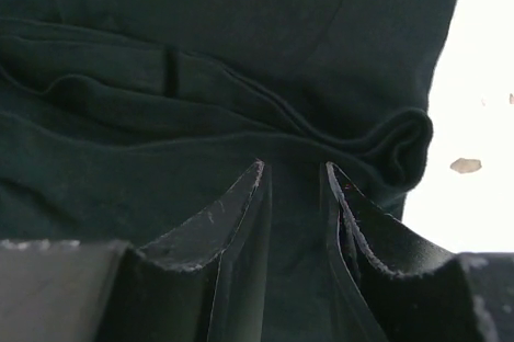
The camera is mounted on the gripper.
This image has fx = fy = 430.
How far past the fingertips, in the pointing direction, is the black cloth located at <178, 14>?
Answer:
7.9 centimeters
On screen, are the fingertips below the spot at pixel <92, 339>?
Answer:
no
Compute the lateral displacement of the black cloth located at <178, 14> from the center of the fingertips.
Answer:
left 5.3 centimeters
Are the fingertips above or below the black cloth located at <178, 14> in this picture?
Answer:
below
